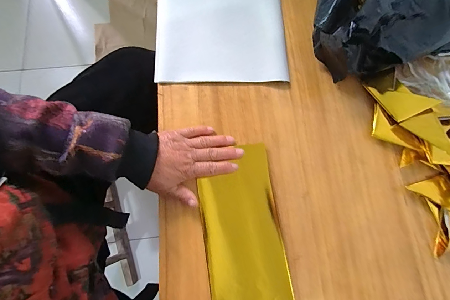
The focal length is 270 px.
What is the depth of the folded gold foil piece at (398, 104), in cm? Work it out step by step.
Edge pixels: (365, 88), (441, 105)
Actual size ≈ 12.6 cm
Size in the image = √((441 - 365)² + (105 - 88)²) = 78 px
Depth = focal length · actual size / size in the image = 270 · 12.6 / 78 = 43.6 cm
